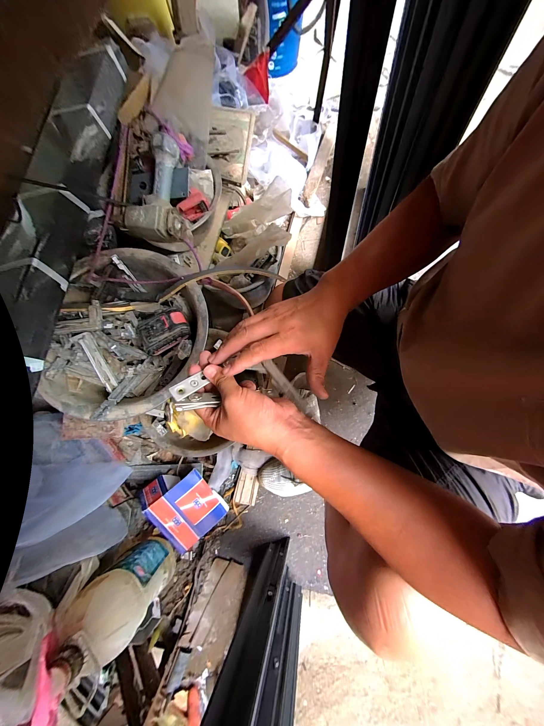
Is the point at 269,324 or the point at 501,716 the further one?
the point at 501,716

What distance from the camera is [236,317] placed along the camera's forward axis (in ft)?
2.950

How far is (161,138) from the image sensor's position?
18.85 inches

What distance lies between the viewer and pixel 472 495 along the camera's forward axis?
32.2 cm

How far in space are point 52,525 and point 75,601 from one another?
0.580 ft

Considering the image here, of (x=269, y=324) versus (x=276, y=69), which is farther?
(x=276, y=69)

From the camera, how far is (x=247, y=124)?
755 mm

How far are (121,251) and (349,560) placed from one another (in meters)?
0.711

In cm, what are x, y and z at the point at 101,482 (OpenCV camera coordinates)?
(-44.1, 31.0, 60.6)

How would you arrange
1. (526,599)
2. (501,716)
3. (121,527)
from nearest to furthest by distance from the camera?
(526,599), (121,527), (501,716)

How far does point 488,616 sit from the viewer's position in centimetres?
19.6

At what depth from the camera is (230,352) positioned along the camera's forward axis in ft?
0.998

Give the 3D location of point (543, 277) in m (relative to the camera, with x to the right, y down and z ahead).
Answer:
(0.223, -0.070, 0.192)

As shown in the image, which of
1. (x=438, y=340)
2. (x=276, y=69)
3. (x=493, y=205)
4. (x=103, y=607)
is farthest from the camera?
(x=276, y=69)

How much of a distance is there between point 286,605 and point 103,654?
0.399m

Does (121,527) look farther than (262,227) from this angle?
No

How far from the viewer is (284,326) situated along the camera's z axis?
29.8cm

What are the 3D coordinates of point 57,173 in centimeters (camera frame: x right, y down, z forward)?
(-46.1, -40.8, 50.3)

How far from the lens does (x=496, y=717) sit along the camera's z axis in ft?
2.267

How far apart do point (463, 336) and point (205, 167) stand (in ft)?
2.304

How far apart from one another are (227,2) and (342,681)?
3.292 meters

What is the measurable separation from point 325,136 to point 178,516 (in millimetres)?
1533

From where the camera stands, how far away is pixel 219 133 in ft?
2.457
